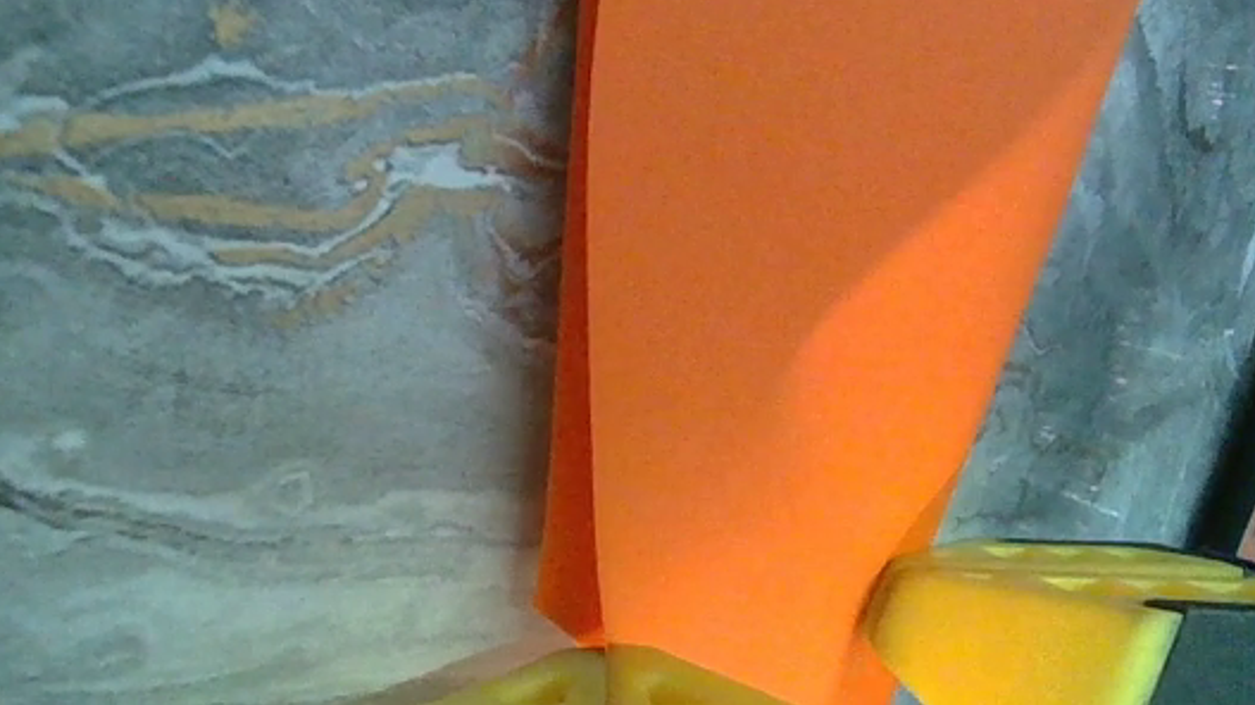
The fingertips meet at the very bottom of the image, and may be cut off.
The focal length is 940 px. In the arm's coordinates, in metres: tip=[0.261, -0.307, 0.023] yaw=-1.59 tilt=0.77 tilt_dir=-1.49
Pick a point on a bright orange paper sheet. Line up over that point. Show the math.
Bright orange paper sheet: at (853, 27)
Going straight down, the gripper lands at: (542, 657)
Gap right in the picture ≈ 0.042 m
Gap up in the picture ≈ 0.062 m
Picture right, in the arm's axes = (cos(yaw), sin(yaw)) = (cos(-1.59), sin(-1.59)) = (-0.019, -1.000)
Picture up, in the arm's axes = (-sin(yaw), cos(yaw)) = (1.000, -0.019)
Move = gap right × picture right + gap up × picture up = 0.042 × (-0.019, -1.000) + 0.062 × (1.000, -0.019) = (0.061, -0.043) m
Target = tip + move = (0.261, -0.307) + (0.061, -0.043) = (0.322, -0.350) m
Distance to move = √(0.061² + (-0.043)²) = 0.075 m
Lined up to begin with (within 0.02 m)? 0.075 ≥ 0.02, so no
